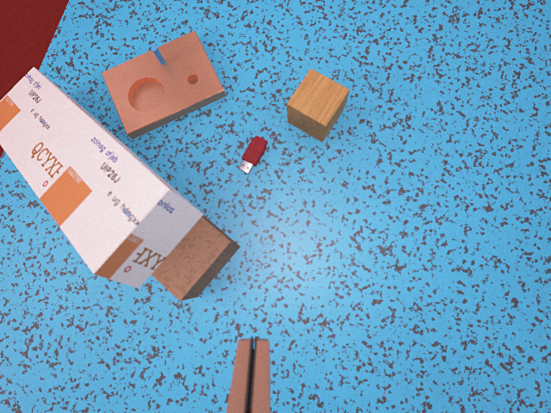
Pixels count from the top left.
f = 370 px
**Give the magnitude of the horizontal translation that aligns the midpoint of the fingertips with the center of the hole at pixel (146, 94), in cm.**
17.0

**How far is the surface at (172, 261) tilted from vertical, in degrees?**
90

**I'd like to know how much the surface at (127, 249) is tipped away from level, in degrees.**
68

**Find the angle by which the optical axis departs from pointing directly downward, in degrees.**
11

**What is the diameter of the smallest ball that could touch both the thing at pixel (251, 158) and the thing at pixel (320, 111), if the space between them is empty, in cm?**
2.0

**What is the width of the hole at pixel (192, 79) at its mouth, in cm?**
0.8

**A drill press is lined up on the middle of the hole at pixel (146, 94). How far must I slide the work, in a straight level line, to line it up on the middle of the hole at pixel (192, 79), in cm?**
3.3

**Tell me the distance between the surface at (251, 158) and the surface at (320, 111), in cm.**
5.4

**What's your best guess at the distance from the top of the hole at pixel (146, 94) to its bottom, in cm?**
0.6

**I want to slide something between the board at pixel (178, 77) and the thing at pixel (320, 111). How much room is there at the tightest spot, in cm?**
4.7

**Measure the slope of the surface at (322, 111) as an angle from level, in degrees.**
0

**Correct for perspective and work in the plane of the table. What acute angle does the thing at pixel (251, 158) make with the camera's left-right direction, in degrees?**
62

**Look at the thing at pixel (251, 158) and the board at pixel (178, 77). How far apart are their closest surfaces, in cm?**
3.8

